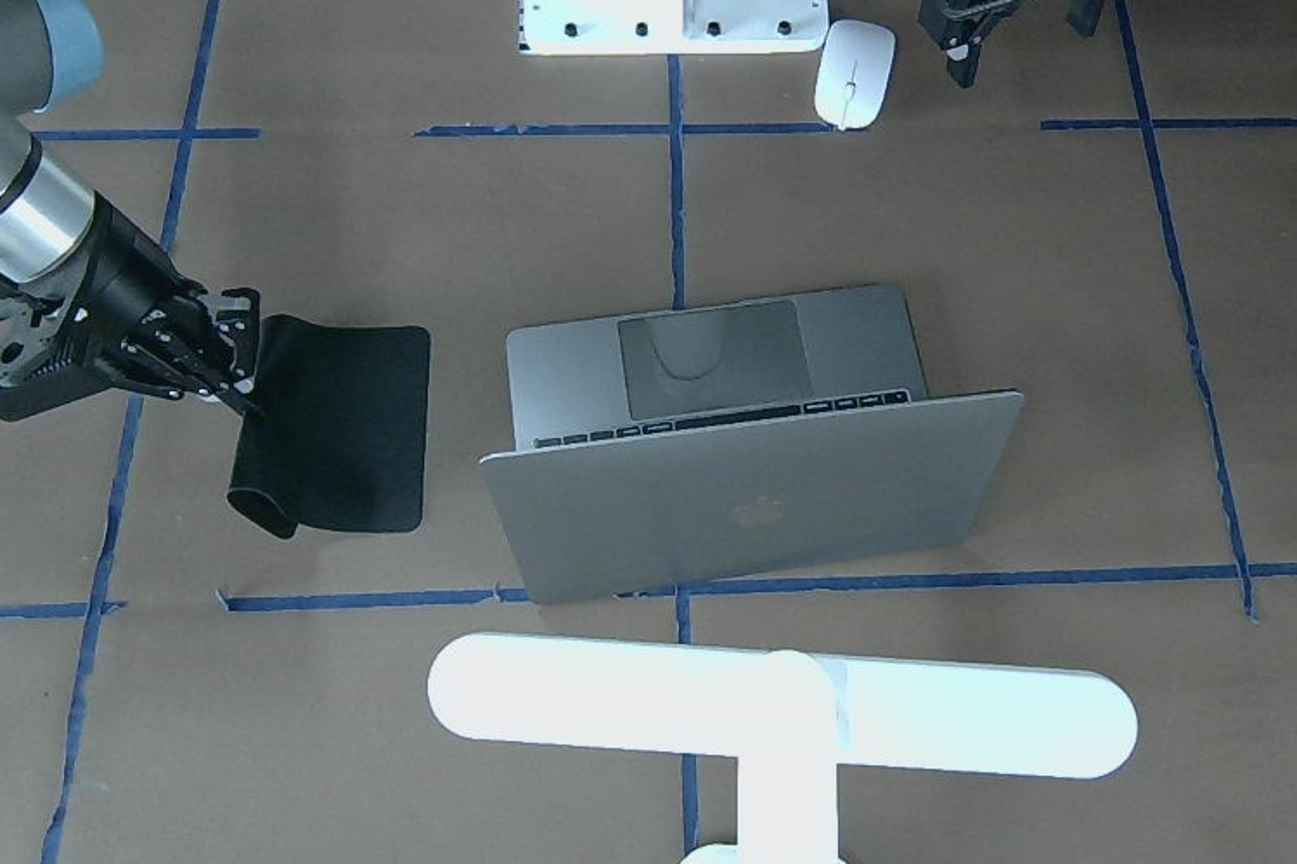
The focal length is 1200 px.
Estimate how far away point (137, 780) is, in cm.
77.1
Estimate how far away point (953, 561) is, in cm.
85.1
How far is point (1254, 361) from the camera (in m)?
0.928
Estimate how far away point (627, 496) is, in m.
0.692
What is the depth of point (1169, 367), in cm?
92.4
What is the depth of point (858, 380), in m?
0.893
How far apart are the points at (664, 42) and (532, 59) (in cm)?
11.3
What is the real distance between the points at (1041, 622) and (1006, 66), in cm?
49.7
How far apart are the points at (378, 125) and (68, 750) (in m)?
0.524
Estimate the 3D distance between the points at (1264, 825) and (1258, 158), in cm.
55.1
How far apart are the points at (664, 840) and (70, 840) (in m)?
0.372
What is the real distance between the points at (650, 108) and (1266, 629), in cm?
63.4
